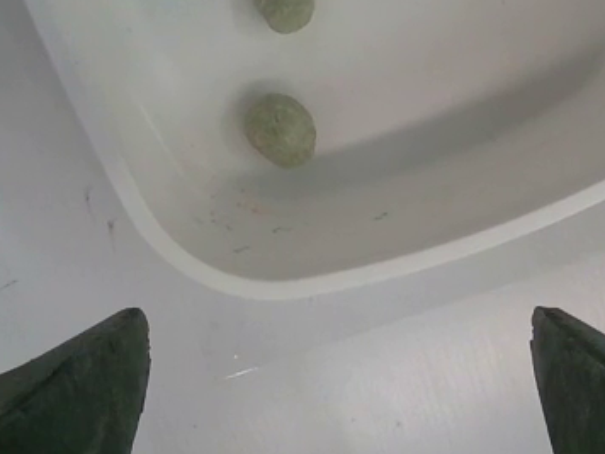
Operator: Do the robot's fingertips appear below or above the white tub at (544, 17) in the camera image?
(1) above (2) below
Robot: 2
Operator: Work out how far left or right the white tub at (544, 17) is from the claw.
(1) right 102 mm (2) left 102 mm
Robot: 1
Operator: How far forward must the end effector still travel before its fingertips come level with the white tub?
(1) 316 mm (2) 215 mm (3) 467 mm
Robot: 2
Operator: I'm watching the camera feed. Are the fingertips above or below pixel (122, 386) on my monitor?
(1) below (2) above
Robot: 2
